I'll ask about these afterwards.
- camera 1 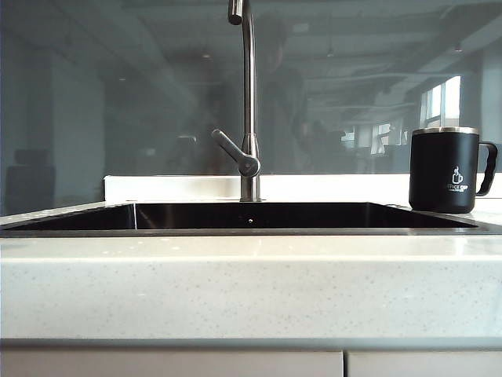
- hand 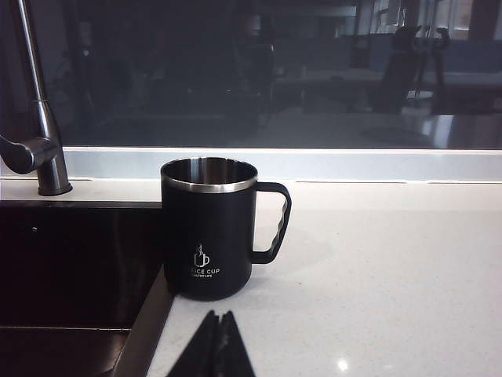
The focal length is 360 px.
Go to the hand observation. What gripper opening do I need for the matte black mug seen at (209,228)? about 10.9 cm
